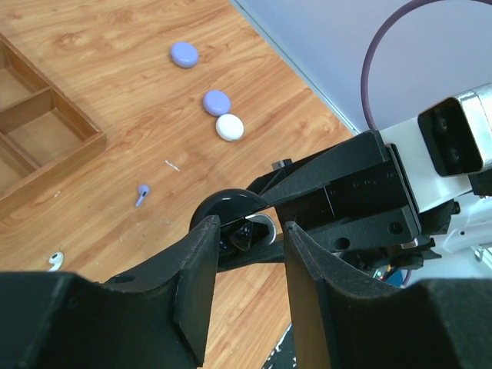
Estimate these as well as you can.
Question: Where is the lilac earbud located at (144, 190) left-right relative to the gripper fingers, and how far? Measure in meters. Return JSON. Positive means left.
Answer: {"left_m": 0.152}

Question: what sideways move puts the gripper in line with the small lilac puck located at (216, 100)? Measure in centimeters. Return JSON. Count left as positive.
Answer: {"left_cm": 6.7}

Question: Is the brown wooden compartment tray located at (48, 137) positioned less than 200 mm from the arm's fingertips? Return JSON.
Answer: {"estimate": false}

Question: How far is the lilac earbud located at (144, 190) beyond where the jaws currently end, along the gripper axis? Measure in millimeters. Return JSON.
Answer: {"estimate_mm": 180}

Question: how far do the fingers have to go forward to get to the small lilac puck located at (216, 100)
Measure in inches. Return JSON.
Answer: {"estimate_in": 14.4}

